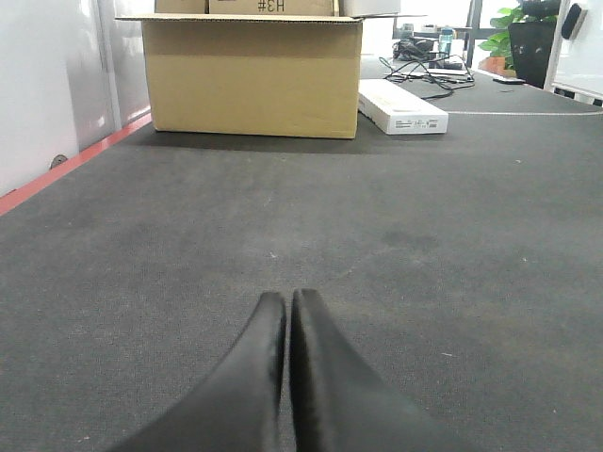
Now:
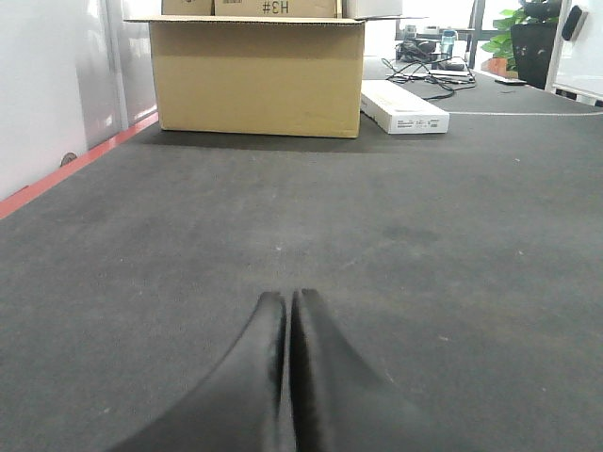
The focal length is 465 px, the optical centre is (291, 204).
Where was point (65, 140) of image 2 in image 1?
[55, 142]
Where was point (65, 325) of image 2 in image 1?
[47, 341]
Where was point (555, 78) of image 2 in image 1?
[554, 77]
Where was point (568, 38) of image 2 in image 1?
[568, 36]
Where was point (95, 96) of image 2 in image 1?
[86, 96]
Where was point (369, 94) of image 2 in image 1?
[367, 94]
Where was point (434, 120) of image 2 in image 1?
[433, 120]
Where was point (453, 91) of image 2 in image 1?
[452, 91]
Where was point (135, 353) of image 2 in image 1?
[119, 372]
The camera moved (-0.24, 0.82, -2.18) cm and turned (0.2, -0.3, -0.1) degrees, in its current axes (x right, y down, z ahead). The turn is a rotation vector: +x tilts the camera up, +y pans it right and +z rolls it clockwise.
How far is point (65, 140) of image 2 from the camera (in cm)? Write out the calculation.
Match in image 1: (55, 142)
Lens distortion: small
Without the rotation = (55, 142) rotated by (-0.2, 0.3, 0.1) degrees = (58, 143)
Disparity in x = 58 - 65 = -7 px, too small to triangulate
Estimated depth ≈ 91.1 cm
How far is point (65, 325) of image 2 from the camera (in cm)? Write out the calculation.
Match in image 1: (47, 341)
Lens distortion: small
Without the rotation = (47, 341) rotated by (-0.2, 0.3, 0.1) degrees = (50, 342)
Disparity in y = 342 - 325 = 17 px
Pixels from centre = 342 - 204 = 138 px
Depth = (focal length × move down - pixels from centre × move ahead) / disparity = (465 × 0.82 - 138 × (-2.18)) / 17 = (381.3 - (-300.84)) / 17 = 682.14 / 17 = 40.1 cm
